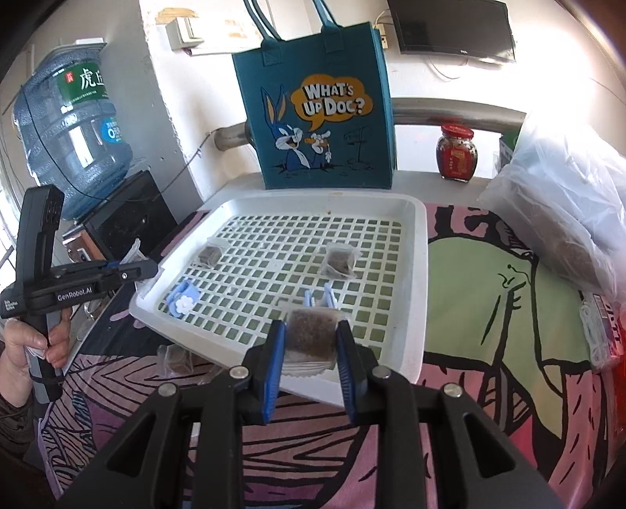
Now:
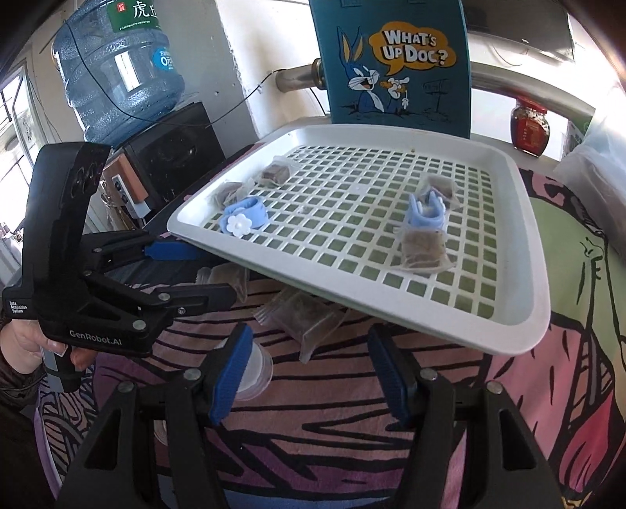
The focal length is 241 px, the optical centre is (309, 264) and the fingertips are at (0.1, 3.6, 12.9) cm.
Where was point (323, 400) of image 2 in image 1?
[250, 439]
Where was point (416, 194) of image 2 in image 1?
[320, 268]
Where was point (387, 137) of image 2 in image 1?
[306, 202]
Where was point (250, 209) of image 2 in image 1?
[187, 293]
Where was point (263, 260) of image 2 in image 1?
[198, 342]
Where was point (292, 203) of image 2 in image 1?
[223, 284]
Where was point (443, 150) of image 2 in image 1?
[356, 208]
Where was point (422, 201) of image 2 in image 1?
[317, 281]
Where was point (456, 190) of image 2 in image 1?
[361, 254]
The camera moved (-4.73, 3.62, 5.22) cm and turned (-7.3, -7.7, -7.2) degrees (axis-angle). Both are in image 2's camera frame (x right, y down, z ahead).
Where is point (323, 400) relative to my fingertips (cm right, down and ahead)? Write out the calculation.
In image 1: (250, 439)
Lens distortion: too large to triangulate
Estimated depth ≈ 11.3 cm
Right of the camera ≈ 0.7 cm
Down from the camera ≈ 7.2 cm
Offset = (right, down, depth) − fingertips = (0.7, 7.2, 11.3) − (0.1, 3.6, 12.9) = (0.6, 3.6, -1.6) cm
Between the fingers? no
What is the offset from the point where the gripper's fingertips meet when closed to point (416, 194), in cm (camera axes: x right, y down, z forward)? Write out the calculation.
In image 1: (320, 268)
Lens distortion: too large to triangulate
Estimated depth ≈ 19.5 cm
Right of the camera ≈ 9.6 cm
Down from the camera ≈ -6.3 cm
Offset = (right, down, depth) − fingertips = (9.6, -6.3, 19.5) − (0.1, 3.6, 12.9) = (9.5, -9.9, 6.6) cm
Between the fingers? no
